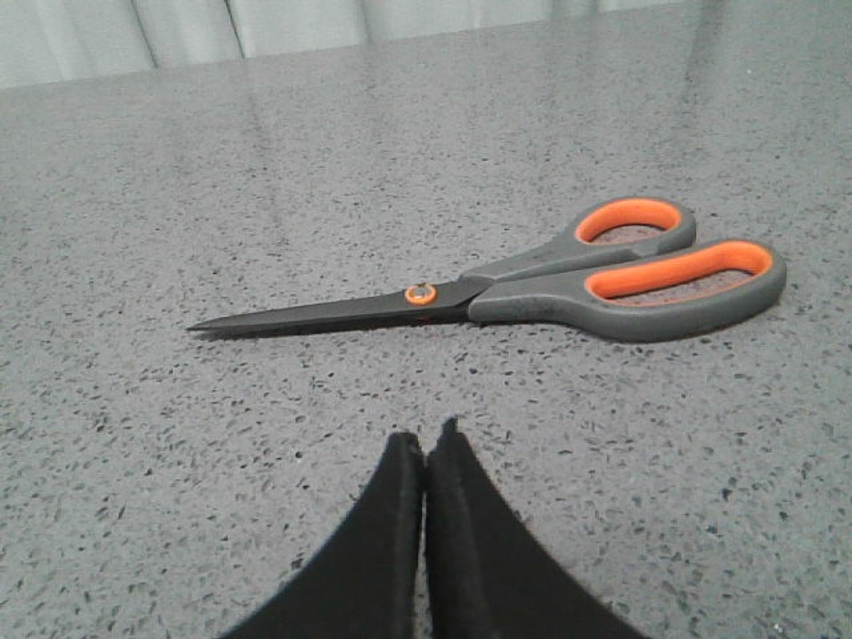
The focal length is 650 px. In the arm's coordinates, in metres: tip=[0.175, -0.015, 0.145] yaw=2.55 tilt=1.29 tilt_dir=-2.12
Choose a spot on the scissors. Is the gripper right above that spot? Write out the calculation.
Scissors: at (575, 280)
Spot straight below the gripper: (443, 605)
Error right in the picture ~ 0.047 m
Error up in the picture ~ 0.106 m
Picture right, in the arm's axes = (cos(yaw), sin(yaw)) = (cos(2.55), sin(2.55)) = (-0.830, 0.558)
Picture up, in the arm's axes = (-sin(yaw), cos(yaw)) = (-0.558, -0.830)
Move = error right * picture right + error up * picture up = 0.047 * (-0.830, 0.558) + 0.106 * (-0.558, -0.830) = (-0.098, -0.062) m
Goal = tip + move = (0.175, -0.015) + (-0.098, -0.062) = (0.077, -0.077) m
Distance to move = sqrt((-0.098)**2 + (-0.062)**2) = 0.116 m
Lined up (within 0.02 m)? 0.116 >= 0.02, so no
